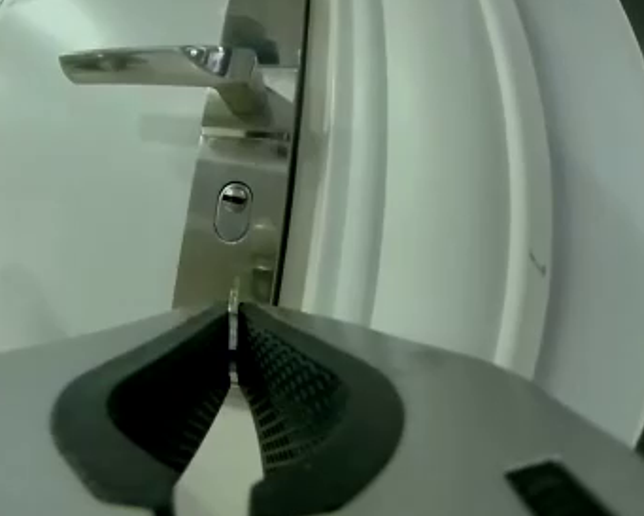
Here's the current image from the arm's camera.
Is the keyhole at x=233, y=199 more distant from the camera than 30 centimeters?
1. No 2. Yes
1
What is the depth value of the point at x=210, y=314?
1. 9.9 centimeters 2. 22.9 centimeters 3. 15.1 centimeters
1
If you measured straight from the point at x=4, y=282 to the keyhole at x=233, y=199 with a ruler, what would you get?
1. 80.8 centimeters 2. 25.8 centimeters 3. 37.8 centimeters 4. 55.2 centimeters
2
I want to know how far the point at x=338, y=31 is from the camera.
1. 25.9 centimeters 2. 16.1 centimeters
2
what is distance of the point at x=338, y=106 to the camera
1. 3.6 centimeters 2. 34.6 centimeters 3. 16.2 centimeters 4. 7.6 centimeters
3
